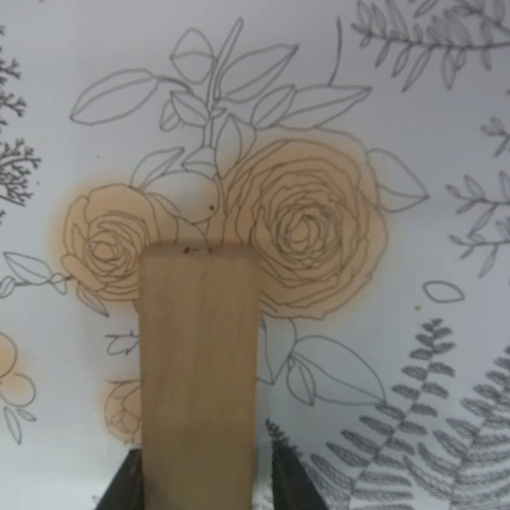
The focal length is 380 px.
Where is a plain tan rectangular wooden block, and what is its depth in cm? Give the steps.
Position in the image: (197, 284)
Edges: (143, 417), (253, 417)
Apparent size = 253 − 143 = 110 px
Real size ≈ 2.4 cm
Depth = focal length × real size / apparent size = 380 × 2.4 / 110 = 8.3 cm
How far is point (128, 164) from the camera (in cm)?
8.7
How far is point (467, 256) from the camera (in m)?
0.086
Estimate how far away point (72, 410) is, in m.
0.099
